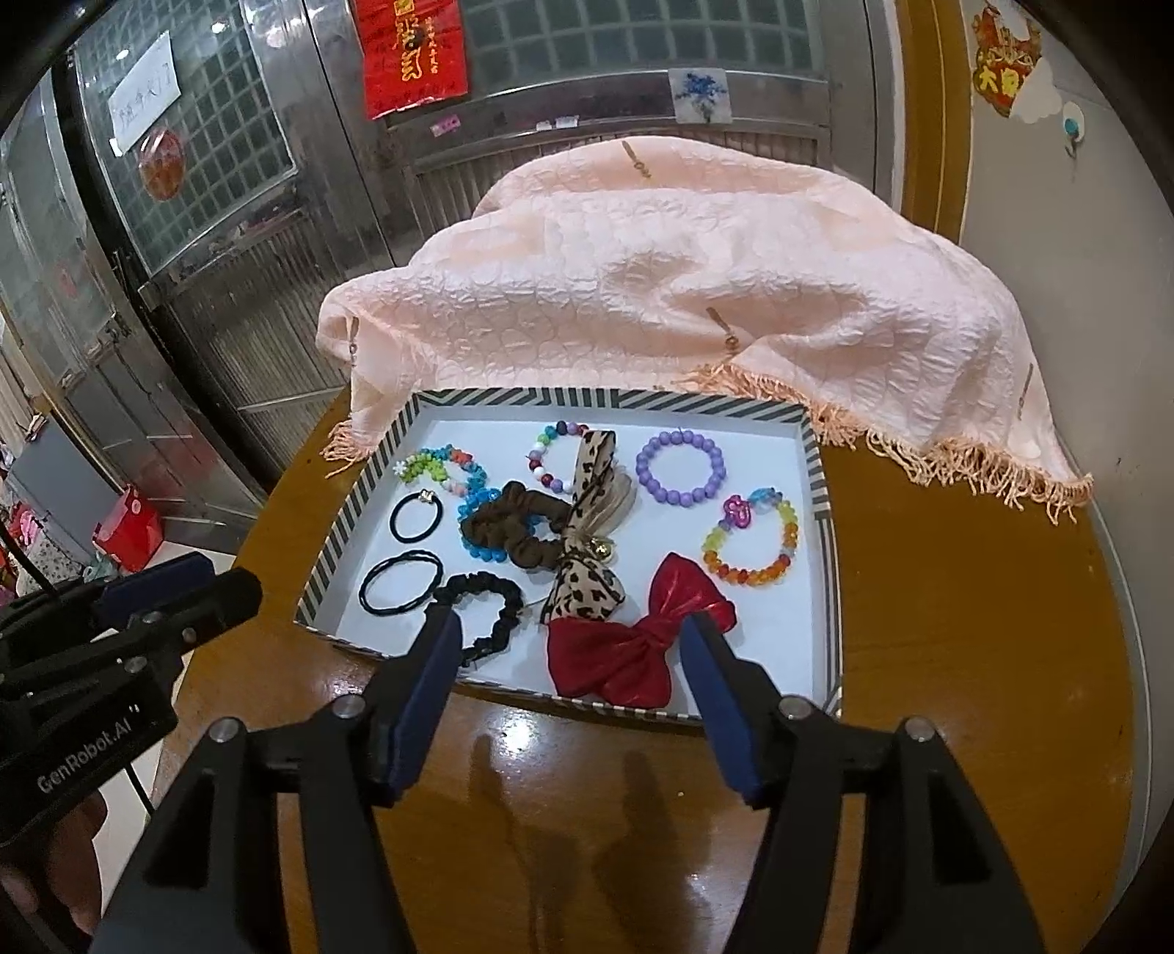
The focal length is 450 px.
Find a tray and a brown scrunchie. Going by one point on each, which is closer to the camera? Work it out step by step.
Tray: pixel (789, 624), depth ≈ 23.7 cm
Brown scrunchie: pixel (495, 525), depth ≈ 29.0 cm
Comparison: 23.7 < 29.0
Closer: tray
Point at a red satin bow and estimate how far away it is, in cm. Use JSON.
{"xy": [613, 660], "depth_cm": 22.3}
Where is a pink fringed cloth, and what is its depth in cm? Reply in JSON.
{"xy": [666, 263], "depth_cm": 35.7}
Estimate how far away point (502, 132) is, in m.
0.470
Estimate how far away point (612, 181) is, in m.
0.454
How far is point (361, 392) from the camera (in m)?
0.385
